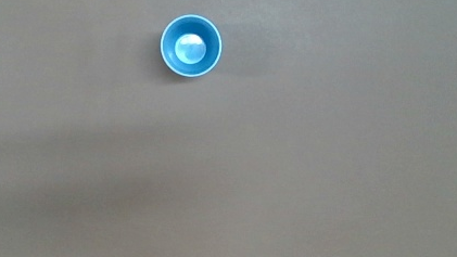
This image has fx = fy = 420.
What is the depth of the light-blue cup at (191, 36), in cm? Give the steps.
True span ~ 8.4 cm
Edges: (191, 14), (191, 76)
Span in pixels = 76 - 14 = 62 px
Distance = focal length * true span / span in pixels = 420 * 8.4 / 62 = 56.9 cm
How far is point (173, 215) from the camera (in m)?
0.683
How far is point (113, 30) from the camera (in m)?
0.644
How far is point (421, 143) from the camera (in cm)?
65.2
